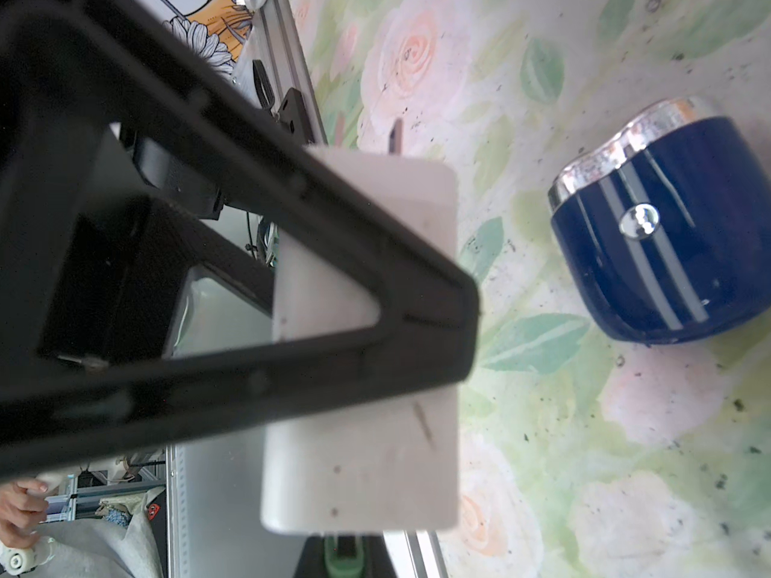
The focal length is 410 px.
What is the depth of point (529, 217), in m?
0.19
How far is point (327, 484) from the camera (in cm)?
6.4
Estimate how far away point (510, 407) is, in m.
0.19
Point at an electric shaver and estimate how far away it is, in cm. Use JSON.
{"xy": [674, 224], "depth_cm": 12.0}
